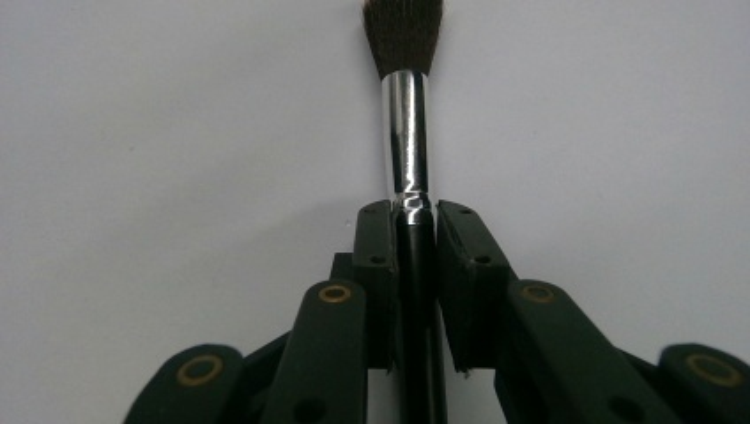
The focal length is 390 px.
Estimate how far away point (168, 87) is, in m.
0.124
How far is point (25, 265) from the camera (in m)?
0.111
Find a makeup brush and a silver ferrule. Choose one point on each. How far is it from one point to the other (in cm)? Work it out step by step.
Makeup brush: at (402, 22), depth ≈ 10.3 cm
Silver ferrule: at (404, 83), depth ≈ 10.0 cm
Offset across the image ≈ 1.8 cm
Depth offset = 10.3 − 10.0 = 0.3 cm
Total distance = √(offset across the image² + depth offset²) = √(1.8² + 0.3²) = 1.8 cm
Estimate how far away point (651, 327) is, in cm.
10.7
